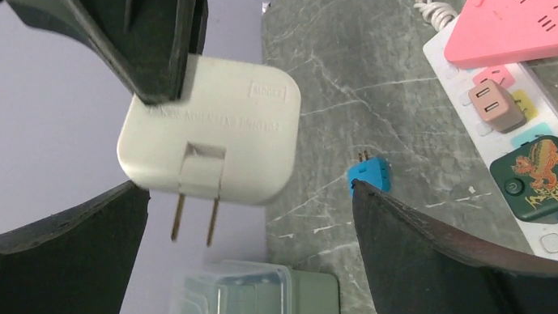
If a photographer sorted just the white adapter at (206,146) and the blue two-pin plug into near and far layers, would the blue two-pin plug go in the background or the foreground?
The background.

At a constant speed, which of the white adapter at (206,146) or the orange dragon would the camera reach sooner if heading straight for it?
The white adapter.

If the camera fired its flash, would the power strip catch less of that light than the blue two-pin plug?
No.

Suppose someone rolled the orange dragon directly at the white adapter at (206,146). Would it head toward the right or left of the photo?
Left.

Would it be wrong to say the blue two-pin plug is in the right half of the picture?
No.

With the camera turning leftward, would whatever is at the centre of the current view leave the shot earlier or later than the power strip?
Later.

